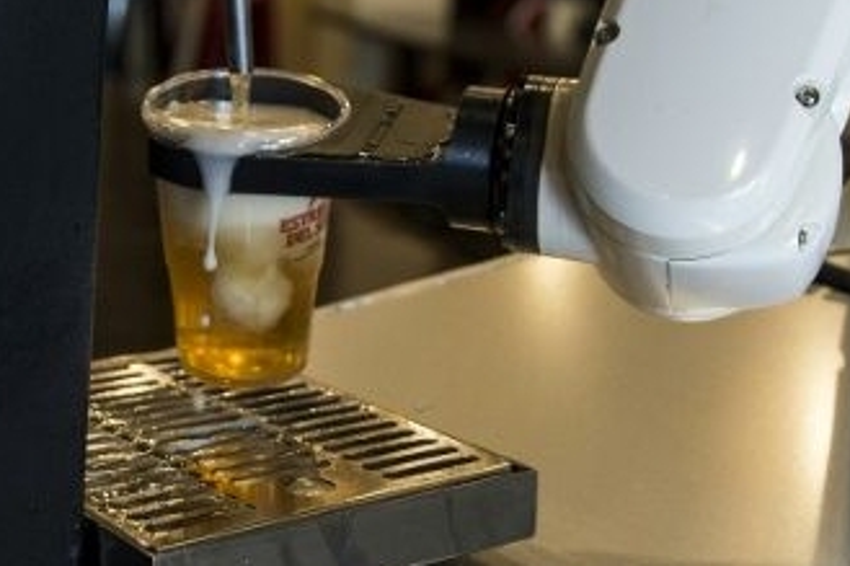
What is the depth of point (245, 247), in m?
0.860
